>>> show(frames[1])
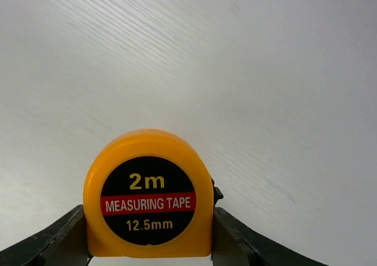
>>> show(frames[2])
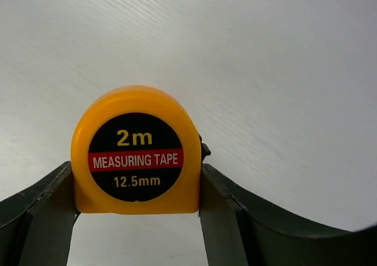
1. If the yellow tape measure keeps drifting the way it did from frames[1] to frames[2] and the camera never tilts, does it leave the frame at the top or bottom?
top
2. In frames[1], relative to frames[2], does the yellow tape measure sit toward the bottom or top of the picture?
bottom
